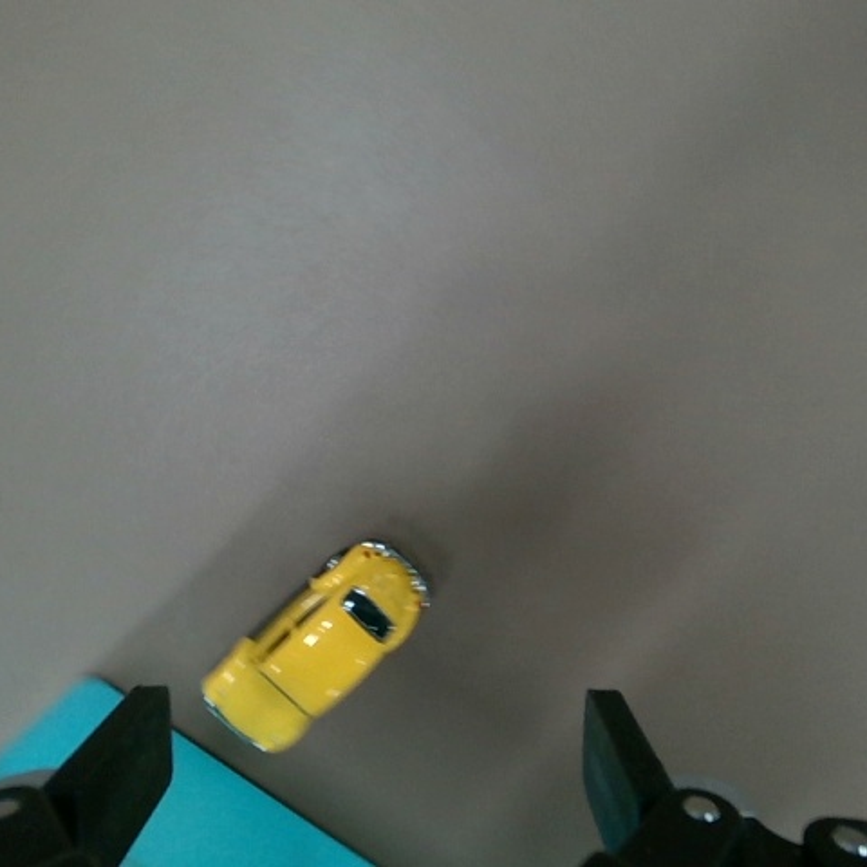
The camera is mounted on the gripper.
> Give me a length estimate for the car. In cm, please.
9 cm
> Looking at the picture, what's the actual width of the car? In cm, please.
4 cm
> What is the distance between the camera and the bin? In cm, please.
28 cm
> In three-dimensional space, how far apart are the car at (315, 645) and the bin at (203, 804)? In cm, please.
8 cm
